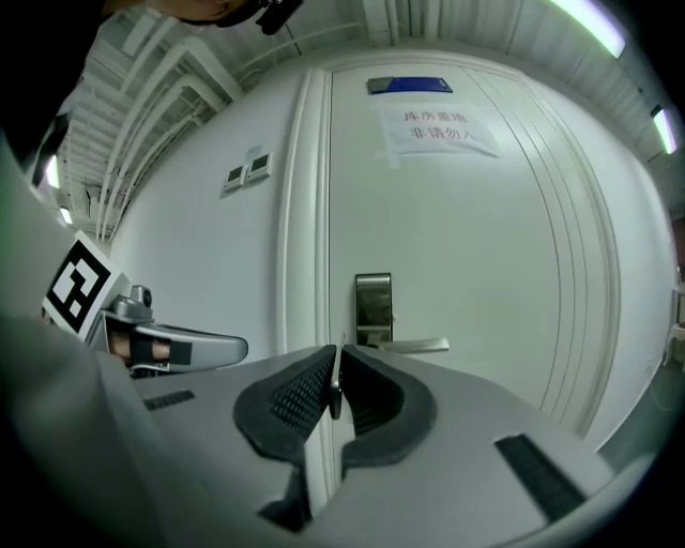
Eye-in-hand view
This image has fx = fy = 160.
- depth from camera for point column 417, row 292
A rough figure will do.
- 11 inches
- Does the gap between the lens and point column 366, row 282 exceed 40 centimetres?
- no
